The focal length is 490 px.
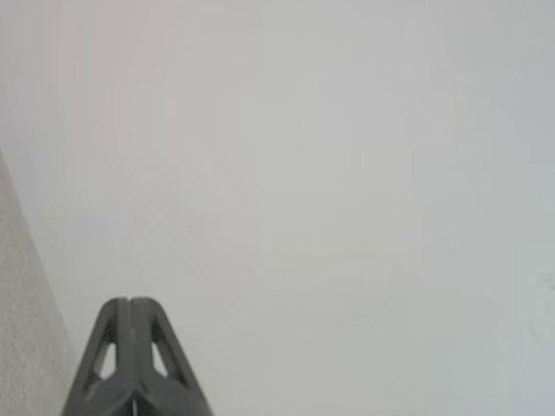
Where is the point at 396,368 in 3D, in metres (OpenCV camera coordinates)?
(0.172, 0.239, 0.807)

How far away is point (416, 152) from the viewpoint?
0.633m

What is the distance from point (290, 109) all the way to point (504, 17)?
214mm

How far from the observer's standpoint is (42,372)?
354 mm

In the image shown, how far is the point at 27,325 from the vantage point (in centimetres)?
34.2

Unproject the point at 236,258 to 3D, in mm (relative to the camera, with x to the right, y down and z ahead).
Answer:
(-55, 67, 687)

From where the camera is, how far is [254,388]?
0.815 m

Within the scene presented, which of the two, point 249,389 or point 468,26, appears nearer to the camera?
point 468,26

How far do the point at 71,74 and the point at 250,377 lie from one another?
0.536 metres

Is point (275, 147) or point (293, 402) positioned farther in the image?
point (293, 402)

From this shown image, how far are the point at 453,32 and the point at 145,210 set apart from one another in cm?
38.4

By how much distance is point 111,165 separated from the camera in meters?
0.594

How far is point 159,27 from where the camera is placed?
1.735 feet

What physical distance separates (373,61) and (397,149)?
0.352 ft

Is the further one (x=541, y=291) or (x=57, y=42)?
(x=541, y=291)

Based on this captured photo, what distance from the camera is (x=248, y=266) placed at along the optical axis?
69.6 centimetres

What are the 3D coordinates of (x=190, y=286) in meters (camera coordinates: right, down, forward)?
(-0.121, 0.110, 0.700)

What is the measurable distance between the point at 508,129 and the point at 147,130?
0.395m

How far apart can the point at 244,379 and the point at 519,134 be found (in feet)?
1.623

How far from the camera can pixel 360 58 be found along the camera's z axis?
1.884 feet

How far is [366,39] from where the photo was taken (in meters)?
0.564
